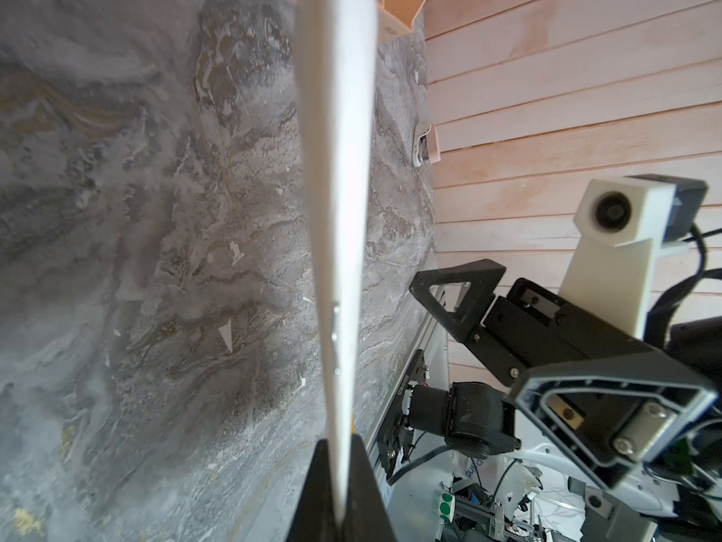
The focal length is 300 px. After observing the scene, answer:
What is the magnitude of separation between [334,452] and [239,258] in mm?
146

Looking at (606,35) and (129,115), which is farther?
(606,35)

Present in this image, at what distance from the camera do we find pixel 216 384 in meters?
0.175

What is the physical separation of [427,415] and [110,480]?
40.1 centimetres

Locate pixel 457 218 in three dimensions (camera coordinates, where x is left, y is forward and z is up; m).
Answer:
(-0.204, 0.676, 0.105)

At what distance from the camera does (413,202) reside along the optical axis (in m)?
0.512

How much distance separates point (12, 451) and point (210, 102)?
0.172m

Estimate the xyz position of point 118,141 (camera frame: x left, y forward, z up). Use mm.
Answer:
(109, 128, 54)

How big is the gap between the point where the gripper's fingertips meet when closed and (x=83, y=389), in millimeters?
112

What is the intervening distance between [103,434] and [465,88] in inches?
26.37

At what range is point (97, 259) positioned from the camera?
12.2cm

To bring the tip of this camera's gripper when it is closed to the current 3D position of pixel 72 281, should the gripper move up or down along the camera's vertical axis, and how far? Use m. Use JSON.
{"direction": "up", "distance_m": 0.049}

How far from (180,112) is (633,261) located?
25.7cm

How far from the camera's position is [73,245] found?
0.375ft

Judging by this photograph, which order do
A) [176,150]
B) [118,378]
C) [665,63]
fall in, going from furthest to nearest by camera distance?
[665,63] > [176,150] > [118,378]

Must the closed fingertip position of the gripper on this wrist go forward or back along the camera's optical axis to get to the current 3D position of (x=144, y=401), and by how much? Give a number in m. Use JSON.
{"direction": "forward", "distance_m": 0.045}

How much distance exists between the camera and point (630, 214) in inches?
6.81

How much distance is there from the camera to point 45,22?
0.107 metres

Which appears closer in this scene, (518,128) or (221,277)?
(221,277)

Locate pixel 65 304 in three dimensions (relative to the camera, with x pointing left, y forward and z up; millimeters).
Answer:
(118, 112, -12)

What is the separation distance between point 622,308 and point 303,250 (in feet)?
0.698

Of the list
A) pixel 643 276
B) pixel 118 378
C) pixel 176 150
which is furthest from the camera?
pixel 643 276

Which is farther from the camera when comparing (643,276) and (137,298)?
(643,276)

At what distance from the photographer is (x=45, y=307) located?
0.351 ft

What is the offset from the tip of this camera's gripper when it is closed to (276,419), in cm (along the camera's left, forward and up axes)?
(5.7, 13.0, -5.3)

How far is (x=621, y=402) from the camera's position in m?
0.152

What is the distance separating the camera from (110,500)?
0.415ft
